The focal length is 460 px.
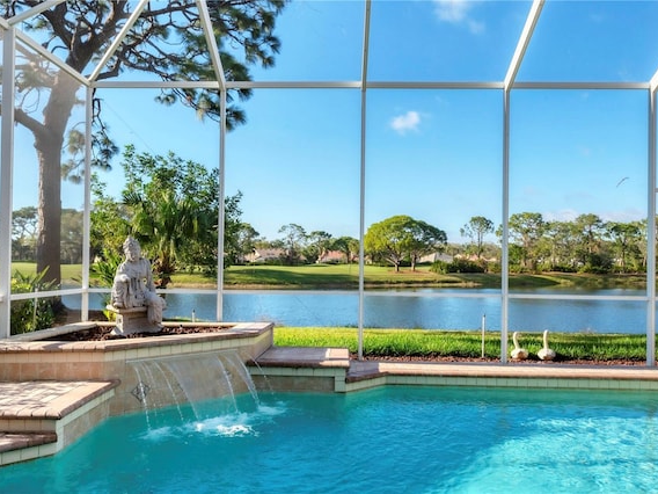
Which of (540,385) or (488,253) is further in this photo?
(488,253)

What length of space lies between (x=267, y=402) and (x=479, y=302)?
15.1 ft

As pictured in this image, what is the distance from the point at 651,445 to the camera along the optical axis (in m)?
4.09

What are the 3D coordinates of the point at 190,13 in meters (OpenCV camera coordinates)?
(-2.15, -3.63, 7.18)

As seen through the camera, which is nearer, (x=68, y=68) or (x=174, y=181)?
(x=68, y=68)

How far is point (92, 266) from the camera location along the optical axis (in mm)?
7422

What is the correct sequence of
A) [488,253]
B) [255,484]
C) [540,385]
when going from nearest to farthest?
1. [255,484]
2. [540,385]
3. [488,253]

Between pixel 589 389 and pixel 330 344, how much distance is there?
11.6 ft

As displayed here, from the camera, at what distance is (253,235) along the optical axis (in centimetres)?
823

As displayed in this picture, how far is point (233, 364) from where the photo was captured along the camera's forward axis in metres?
5.53

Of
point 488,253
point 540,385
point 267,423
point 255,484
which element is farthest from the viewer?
point 488,253

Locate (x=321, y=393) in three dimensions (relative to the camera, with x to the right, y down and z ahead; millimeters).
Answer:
(-91, 1776, 5593)

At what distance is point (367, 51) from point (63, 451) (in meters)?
5.65

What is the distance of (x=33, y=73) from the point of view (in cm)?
587

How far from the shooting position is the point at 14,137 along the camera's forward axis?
553 centimetres

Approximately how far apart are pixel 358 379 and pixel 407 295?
5.30ft

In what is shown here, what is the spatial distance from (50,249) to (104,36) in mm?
3368

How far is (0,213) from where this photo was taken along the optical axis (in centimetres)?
532

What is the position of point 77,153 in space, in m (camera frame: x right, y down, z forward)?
(-3.73, -1.38, 6.83)

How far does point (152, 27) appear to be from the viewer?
7.47m

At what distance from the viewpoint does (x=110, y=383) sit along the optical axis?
457cm

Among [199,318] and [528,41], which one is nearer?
[528,41]

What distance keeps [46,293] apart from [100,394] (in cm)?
247
